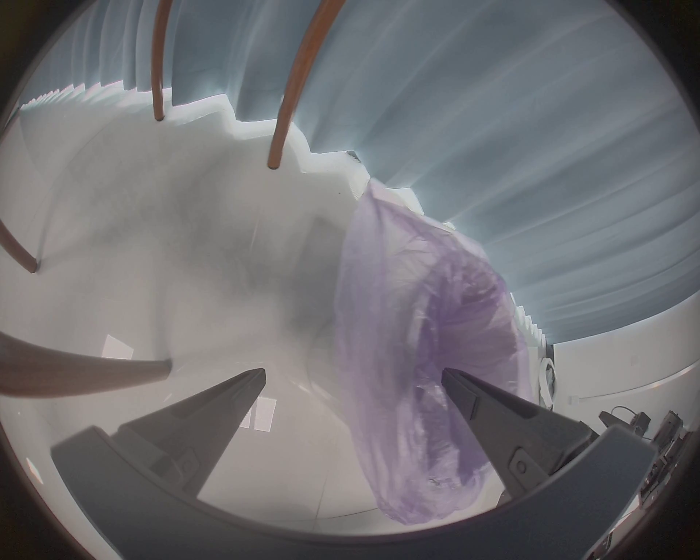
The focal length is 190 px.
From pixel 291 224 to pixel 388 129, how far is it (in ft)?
1.039

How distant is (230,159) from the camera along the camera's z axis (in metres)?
0.325

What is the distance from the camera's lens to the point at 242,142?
35.3 cm

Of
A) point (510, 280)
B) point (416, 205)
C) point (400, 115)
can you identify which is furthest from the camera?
point (510, 280)

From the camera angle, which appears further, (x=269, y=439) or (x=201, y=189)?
(x=201, y=189)

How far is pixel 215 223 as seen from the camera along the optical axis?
0.278 metres

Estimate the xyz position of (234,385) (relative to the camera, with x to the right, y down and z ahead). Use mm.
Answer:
(-49, 44, 66)

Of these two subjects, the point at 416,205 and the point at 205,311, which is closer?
the point at 205,311

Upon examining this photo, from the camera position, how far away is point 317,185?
1.383ft

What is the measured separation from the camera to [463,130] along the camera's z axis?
30.6cm

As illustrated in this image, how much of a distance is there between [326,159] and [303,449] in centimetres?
64.7

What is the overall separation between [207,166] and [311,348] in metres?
0.417

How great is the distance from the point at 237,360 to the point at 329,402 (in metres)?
0.167

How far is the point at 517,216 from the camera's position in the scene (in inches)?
17.56

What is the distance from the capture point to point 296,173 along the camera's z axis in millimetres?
402

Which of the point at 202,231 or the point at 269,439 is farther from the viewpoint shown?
the point at 202,231

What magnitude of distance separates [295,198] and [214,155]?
0.212 m

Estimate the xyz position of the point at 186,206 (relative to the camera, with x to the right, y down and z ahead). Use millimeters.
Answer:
(-291, -133, 257)

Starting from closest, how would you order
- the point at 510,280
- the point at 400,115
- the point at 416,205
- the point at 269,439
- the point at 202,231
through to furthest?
1. the point at 269,439
2. the point at 202,231
3. the point at 400,115
4. the point at 416,205
5. the point at 510,280

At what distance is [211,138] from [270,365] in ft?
1.669

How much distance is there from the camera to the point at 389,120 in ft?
1.155

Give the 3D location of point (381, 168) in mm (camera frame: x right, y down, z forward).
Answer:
(77, -278, 426)

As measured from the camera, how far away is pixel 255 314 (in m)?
0.275
